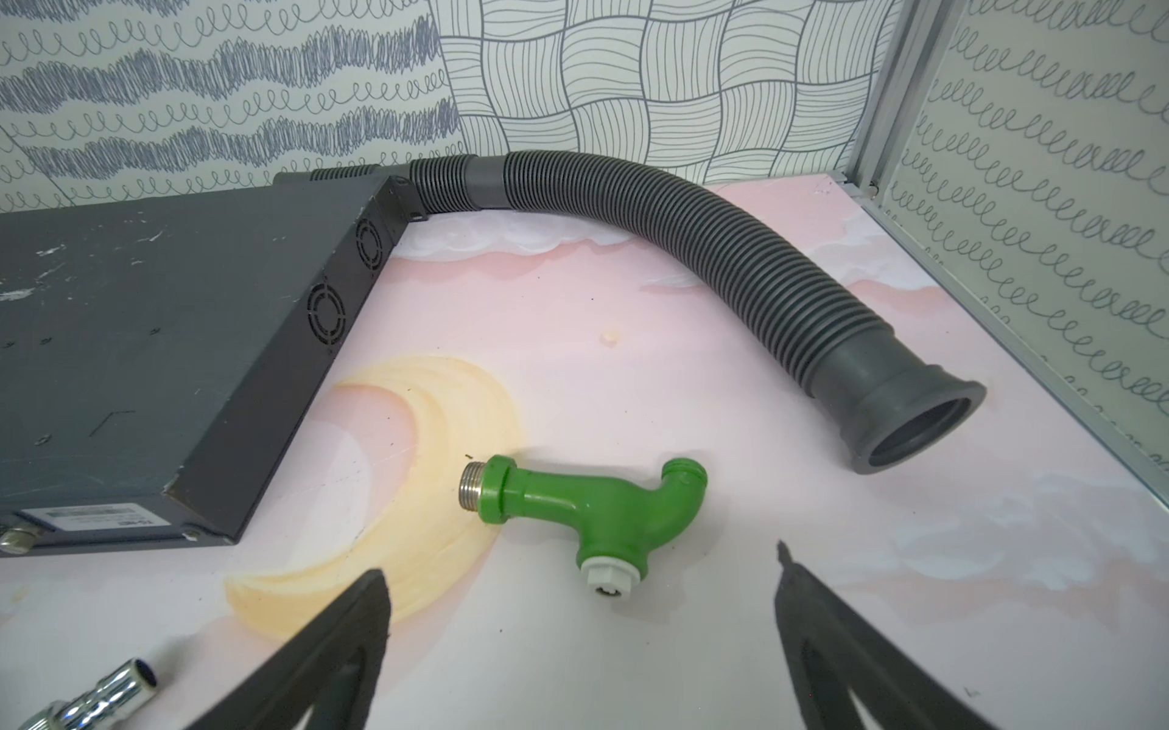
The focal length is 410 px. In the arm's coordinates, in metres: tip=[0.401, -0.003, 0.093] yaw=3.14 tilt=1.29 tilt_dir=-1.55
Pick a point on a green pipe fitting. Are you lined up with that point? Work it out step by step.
Green pipe fitting: pixel (588, 505)
Where the gripper would land if lowered vertically: (597, 679)
Error right in the picture ≈ -0.001 m
Error up in the picture ≈ 0.050 m
Picture right, in the arm's axes = (cos(yaw), sin(yaw)) = (cos(3.14), sin(3.14)) = (-1.000, 0.002)
Picture up, in the arm's axes = (-sin(yaw), cos(yaw)) = (-0.002, -1.000)
Move = error right * picture right + error up * picture up = -0.001 * (-1.000, 0.002) + 0.050 * (-0.002, -1.000) = (0.001, -0.050) m
Target = tip + move = (0.401, -0.003) + (0.001, -0.050) = (0.402, -0.053) m
Length of the move = sqrt(0.001^2 + (-0.050)^2) = 0.050 m
Lined up (within 0.02 m)? 0.050 >= 0.02, so no
